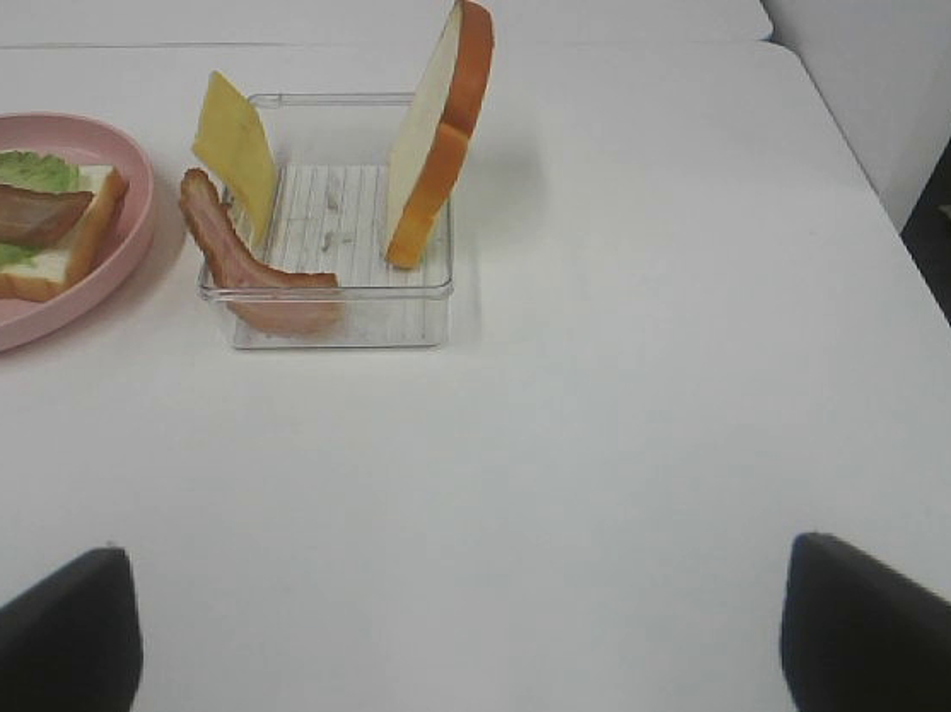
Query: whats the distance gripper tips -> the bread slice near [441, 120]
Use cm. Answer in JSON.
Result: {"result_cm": 35.7}
